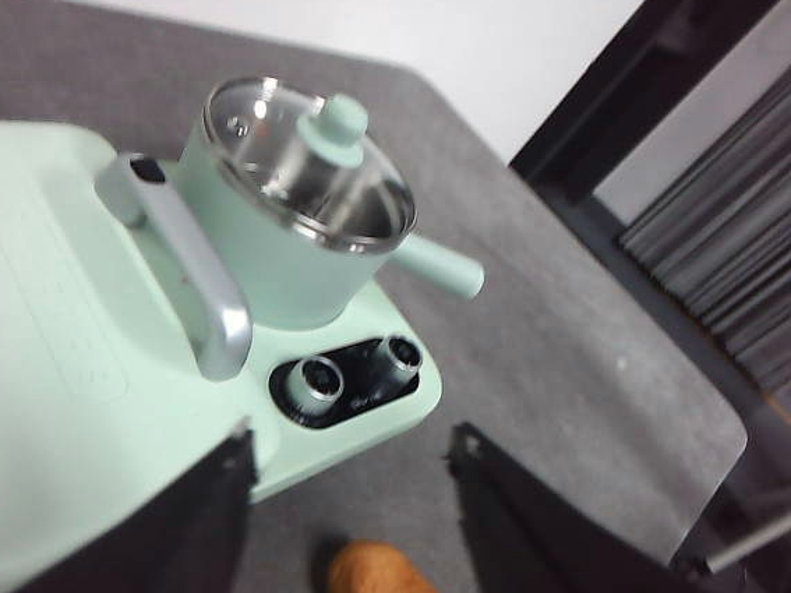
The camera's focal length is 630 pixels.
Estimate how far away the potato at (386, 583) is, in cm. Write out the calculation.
True size ≈ 6.1 cm
Edges: (327, 583), (430, 583)
Size in the image = 430 - 327 = 103 px
Depth = focal length · true size / size in the image = 630 · 6.1 / 103 = 37.3 cm
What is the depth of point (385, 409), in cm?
43.0
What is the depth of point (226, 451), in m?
0.109
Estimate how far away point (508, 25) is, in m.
1.193
